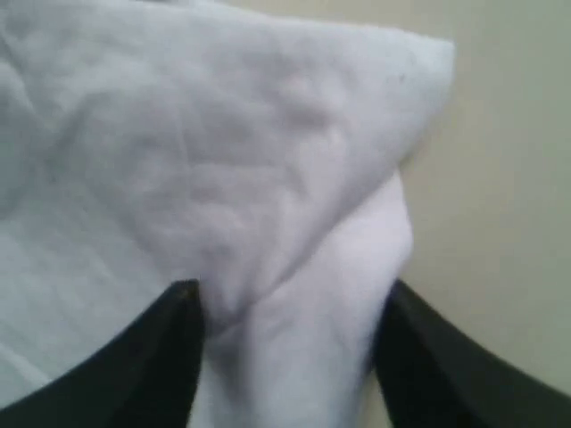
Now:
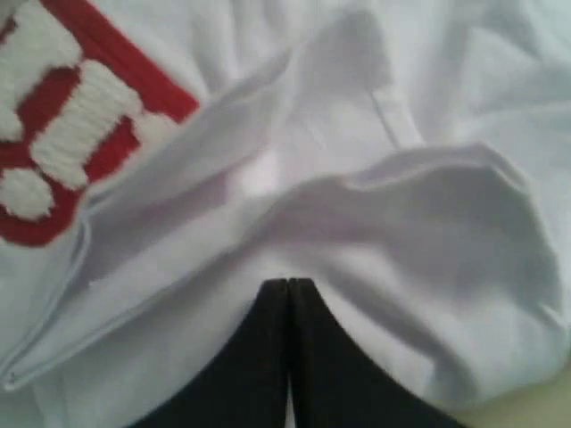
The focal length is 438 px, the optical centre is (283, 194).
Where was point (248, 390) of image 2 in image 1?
on the gripper
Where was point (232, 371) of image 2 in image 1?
on the gripper
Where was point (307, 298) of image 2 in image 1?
on the gripper
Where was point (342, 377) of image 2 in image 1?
on the gripper
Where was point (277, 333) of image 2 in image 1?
on the gripper
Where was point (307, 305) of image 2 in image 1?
on the gripper
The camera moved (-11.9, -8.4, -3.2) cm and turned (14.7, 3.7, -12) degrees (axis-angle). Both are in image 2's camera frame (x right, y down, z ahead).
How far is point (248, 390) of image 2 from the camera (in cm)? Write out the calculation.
In image 1: it moves with the camera, so can't triangulate
Estimated depth: about 6.8 cm
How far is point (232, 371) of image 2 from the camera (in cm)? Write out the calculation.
In image 1: it moves with the camera, so can't triangulate
Estimated depth: about 7.4 cm
